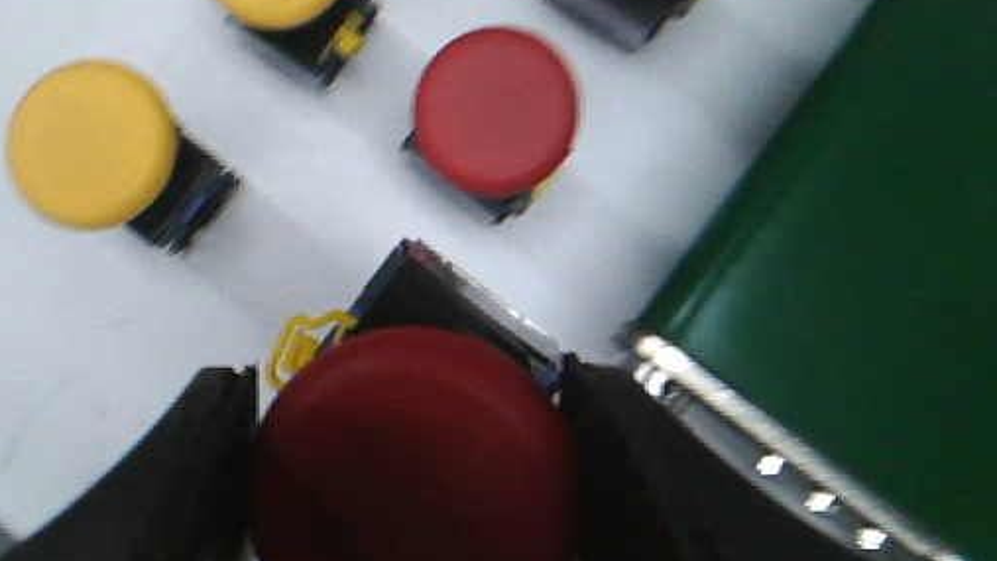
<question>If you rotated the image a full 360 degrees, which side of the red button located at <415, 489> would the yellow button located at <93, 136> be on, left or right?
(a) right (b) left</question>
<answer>b</answer>
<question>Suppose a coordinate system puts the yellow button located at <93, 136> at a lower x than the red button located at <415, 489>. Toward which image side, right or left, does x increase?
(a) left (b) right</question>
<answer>b</answer>
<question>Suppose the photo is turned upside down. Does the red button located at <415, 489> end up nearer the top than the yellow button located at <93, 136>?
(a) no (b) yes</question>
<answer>b</answer>
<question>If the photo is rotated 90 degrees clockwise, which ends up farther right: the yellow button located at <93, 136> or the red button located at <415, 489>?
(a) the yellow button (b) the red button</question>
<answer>a</answer>
